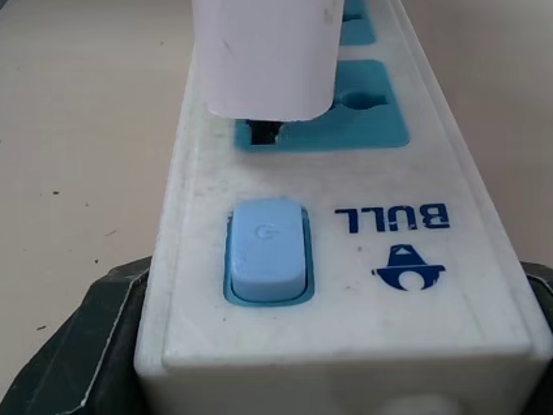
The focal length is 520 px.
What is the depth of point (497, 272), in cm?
7.3
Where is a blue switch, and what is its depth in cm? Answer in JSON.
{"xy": [266, 251], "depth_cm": 7.3}
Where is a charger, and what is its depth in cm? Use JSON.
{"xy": [265, 15], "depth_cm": 7.4}
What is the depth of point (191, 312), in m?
0.070
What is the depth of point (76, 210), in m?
0.135
